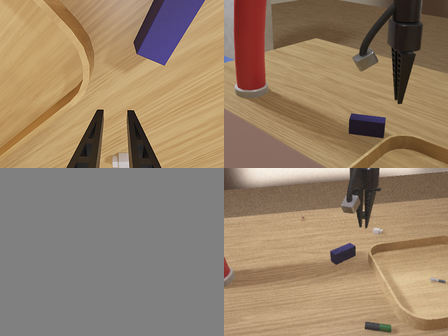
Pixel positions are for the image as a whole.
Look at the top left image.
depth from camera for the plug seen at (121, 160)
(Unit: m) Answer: Approximately 0.245 m.
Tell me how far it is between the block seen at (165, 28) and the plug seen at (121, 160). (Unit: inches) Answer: Approximately 7.6 in.
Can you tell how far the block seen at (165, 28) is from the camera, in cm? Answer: Approximately 13.2 cm.
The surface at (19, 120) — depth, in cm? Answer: Approximately 23.0 cm.
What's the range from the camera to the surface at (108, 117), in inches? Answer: Approximately 8.9 in.
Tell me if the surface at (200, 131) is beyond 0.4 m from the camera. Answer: No.
